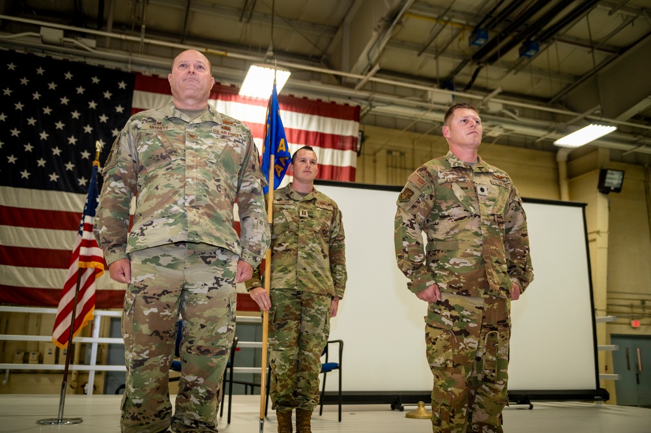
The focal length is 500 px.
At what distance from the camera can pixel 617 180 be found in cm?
923

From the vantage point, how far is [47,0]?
24.3 feet

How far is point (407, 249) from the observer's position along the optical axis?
2.31m

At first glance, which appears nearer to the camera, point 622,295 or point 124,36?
point 124,36

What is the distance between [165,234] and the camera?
177cm

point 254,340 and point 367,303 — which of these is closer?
point 367,303

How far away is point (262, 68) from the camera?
6.40m

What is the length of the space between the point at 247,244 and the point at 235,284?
0.18 meters

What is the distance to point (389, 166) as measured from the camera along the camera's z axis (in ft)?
30.9

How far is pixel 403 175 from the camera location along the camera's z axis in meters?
9.52

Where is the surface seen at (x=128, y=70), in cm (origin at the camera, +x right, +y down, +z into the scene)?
(-276, -204, 698)

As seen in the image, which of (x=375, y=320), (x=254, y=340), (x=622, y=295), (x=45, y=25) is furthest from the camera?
(x=622, y=295)

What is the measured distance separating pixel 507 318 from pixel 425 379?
299 cm

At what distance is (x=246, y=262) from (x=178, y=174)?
1.41ft

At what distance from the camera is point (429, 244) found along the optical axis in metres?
2.41

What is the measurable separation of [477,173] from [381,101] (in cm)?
578

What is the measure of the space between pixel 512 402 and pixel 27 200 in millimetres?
6067

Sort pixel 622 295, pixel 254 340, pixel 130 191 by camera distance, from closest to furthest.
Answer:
1. pixel 130 191
2. pixel 254 340
3. pixel 622 295

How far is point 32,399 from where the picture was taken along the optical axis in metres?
4.65

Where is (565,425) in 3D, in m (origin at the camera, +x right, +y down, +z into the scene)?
(1.81, 1.57, 3.76)

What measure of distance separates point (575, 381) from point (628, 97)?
550cm

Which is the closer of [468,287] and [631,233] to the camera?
[468,287]

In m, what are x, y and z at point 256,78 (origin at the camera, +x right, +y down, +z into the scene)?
(-0.92, -1.84, 6.66)
